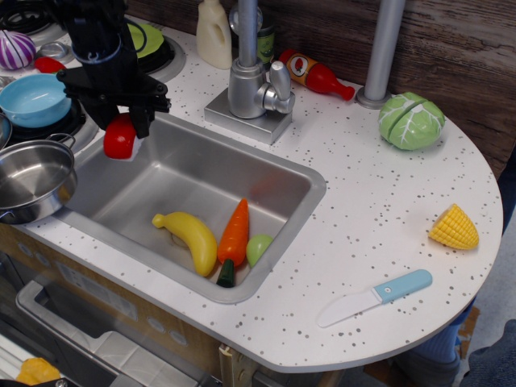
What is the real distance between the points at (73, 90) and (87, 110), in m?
0.022
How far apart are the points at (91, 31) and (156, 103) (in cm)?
9.5
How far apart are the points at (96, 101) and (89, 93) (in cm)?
1.0
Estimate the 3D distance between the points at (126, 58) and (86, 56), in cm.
4.4
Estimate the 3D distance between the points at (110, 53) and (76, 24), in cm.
3.5
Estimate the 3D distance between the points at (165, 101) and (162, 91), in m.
0.018
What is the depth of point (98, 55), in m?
0.398
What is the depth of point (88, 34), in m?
0.379
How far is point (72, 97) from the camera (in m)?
0.467
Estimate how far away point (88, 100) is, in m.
0.452
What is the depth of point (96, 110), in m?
0.463
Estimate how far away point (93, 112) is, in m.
0.467
